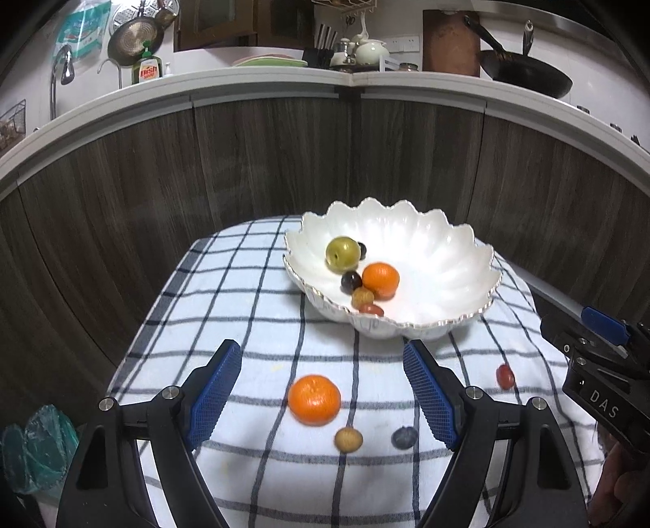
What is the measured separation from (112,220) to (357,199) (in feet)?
2.202

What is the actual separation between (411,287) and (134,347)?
1.237ft

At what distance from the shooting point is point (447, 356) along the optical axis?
0.242 meters

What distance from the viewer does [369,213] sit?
412 mm

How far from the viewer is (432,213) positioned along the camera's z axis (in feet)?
1.258

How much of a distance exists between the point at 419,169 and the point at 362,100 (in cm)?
25.6

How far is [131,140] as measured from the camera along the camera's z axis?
307 mm

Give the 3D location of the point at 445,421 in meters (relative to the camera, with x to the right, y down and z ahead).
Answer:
(0.042, 0.049, 0.066)

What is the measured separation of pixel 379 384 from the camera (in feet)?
0.731

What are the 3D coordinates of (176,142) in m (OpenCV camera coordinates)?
(-0.280, -0.259, 0.374)

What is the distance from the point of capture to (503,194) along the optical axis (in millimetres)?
412

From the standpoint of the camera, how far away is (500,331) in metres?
0.254

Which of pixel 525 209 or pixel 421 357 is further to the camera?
pixel 525 209

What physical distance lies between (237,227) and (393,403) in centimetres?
42.9

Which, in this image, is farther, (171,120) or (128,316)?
(128,316)

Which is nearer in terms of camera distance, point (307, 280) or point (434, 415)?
point (434, 415)

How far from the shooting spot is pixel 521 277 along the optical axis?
444 millimetres
